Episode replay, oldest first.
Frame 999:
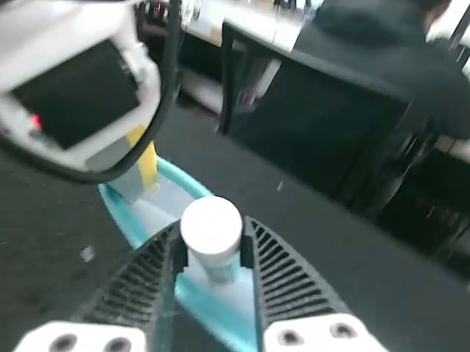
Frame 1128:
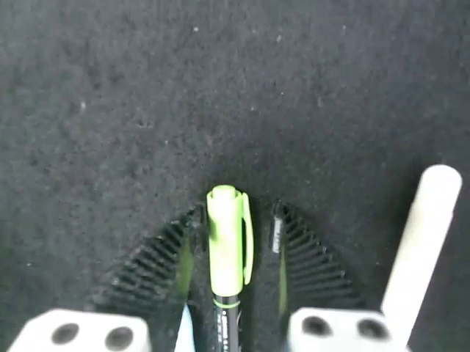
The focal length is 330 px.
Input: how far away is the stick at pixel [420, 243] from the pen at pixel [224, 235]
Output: Approximately 7 centimeters.
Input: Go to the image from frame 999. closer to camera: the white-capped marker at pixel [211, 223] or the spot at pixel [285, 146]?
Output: the white-capped marker at pixel [211, 223]
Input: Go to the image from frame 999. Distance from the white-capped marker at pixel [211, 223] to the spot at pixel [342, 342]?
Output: Roughly 6 centimeters.
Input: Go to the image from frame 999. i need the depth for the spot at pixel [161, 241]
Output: The camera is 11 centimeters from the spot at pixel [161, 241].
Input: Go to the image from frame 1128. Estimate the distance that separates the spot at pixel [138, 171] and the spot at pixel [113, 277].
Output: That's roughly 4 centimeters.
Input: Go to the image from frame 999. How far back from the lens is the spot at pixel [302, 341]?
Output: I'd say 7 centimeters.
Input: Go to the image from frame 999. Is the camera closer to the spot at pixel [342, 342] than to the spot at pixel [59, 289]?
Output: yes
